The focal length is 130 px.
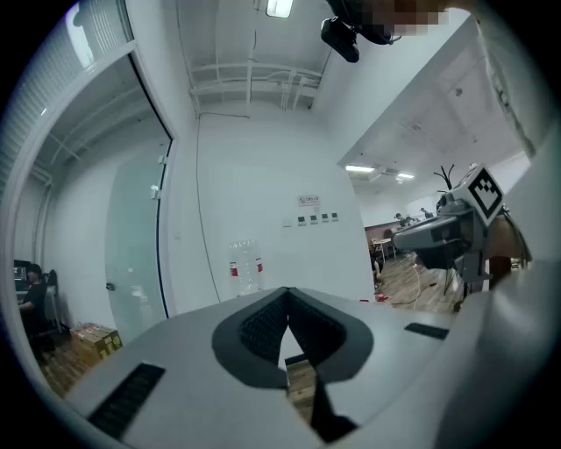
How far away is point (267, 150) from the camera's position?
57.73 inches

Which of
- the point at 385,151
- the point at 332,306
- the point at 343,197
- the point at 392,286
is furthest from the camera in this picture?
the point at 385,151

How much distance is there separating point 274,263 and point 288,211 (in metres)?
0.529

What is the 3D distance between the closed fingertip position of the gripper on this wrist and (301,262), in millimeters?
1196

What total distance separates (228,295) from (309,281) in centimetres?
77.1

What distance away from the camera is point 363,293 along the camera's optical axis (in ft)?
4.255

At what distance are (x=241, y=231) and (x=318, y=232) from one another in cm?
77.3

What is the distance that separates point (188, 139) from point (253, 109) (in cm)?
109.2

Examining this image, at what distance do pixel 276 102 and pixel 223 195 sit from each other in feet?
6.292

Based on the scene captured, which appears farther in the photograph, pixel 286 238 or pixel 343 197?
pixel 343 197

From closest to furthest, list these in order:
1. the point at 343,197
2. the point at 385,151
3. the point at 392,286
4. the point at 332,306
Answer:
1. the point at 332,306
2. the point at 343,197
3. the point at 392,286
4. the point at 385,151

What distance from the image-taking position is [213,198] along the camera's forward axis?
1208 mm

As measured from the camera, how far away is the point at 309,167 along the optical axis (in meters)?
1.526

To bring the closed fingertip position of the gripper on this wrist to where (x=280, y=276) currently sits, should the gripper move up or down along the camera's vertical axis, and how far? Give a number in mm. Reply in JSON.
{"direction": "down", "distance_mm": 436}

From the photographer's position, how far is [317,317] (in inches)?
2.77

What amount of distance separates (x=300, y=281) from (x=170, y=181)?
1521mm

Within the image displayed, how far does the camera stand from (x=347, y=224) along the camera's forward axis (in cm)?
145.0

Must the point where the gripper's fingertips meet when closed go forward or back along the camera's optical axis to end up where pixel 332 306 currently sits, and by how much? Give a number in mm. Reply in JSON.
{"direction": "back", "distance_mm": 37}

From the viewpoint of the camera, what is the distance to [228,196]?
4.080 ft

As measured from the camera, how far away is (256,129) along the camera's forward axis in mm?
1523

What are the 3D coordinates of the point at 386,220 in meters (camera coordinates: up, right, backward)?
(0.122, 3.640, -3.939)

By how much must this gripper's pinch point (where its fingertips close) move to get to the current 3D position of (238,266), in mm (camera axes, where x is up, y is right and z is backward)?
(-250, -317, -791)

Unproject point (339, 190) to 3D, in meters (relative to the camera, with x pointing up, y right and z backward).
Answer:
(0.413, 0.715, -1.540)

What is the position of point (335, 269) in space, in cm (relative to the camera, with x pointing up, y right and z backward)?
(-48.0, 55.9, -129.6)

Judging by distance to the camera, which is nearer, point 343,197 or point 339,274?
point 339,274

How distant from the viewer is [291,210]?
53.05 inches

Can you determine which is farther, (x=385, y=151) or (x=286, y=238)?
(x=385, y=151)
